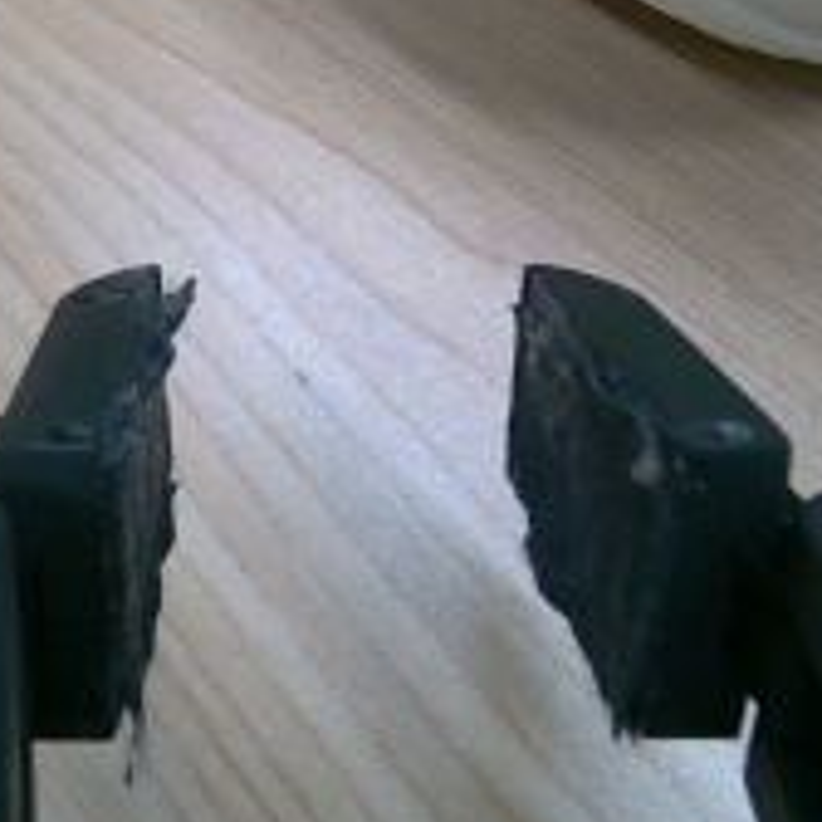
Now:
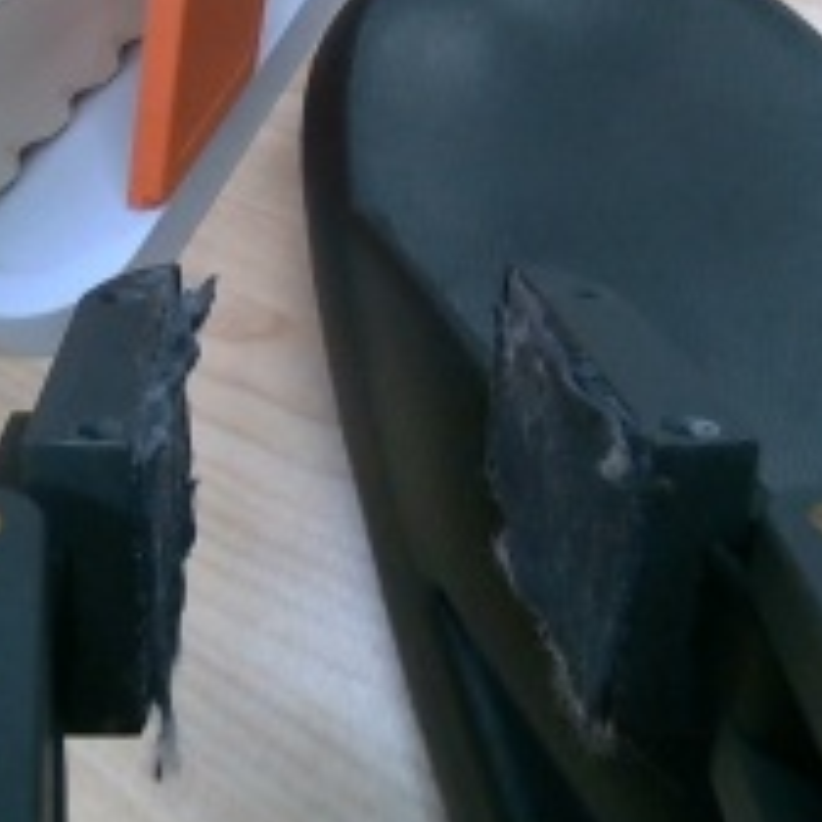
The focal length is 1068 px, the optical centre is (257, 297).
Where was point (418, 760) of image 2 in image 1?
out of view
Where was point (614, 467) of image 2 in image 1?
on the gripper
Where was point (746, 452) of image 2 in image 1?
on the gripper
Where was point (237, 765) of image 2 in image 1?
out of view
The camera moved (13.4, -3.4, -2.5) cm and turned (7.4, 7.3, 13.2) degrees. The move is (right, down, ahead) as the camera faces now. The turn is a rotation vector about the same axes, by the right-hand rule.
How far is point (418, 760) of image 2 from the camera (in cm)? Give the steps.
Match in image 1: out of view, so can't triangulate
Estimated depth ~ 14.3 cm
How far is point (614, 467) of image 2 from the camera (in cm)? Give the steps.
Match in image 1: it moves with the camera, so can't triangulate
Estimated depth ~ 7.7 cm
